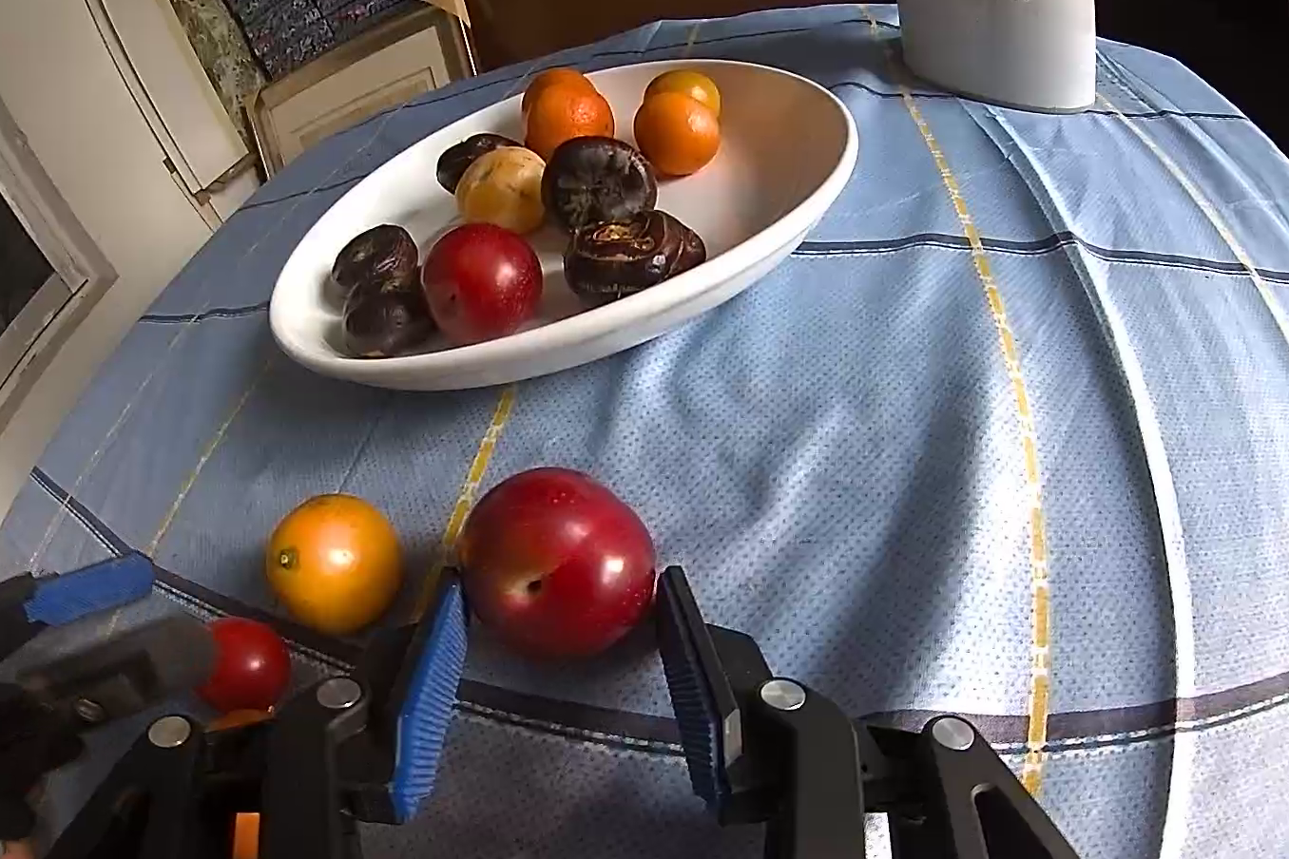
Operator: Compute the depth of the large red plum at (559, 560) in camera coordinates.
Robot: 0.108 m
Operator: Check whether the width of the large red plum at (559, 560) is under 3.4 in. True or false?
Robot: true
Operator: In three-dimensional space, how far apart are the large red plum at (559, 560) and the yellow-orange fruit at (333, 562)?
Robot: 0.060 m
